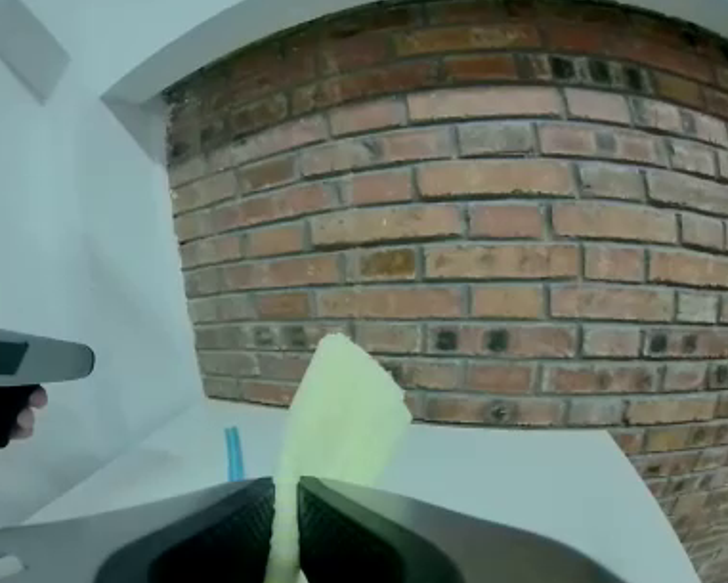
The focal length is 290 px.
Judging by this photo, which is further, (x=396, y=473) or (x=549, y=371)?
(x=549, y=371)

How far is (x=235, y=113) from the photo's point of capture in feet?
1.523

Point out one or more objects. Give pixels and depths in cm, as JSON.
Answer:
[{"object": "cloth", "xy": [344, 415], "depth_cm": 12.3}]

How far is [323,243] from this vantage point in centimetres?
46.7

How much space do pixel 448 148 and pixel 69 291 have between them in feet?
2.041

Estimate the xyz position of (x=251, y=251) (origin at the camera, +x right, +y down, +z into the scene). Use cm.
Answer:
(-20.0, -7.7, 49.3)

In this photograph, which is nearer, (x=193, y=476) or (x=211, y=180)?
(x=193, y=476)

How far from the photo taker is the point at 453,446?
402 millimetres

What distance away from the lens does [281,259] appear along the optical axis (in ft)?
1.590

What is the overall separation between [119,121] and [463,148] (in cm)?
60.6

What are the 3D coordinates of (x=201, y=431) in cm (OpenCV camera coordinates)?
(-28.7, 25.2, 42.1)

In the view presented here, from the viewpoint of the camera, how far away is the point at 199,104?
1.554 feet

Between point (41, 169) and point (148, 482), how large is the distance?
53.4 centimetres

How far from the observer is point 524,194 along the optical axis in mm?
409

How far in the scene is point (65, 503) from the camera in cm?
18.7

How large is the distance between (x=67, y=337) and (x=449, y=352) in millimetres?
613

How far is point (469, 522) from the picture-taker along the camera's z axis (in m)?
0.065

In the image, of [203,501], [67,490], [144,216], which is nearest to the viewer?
[203,501]
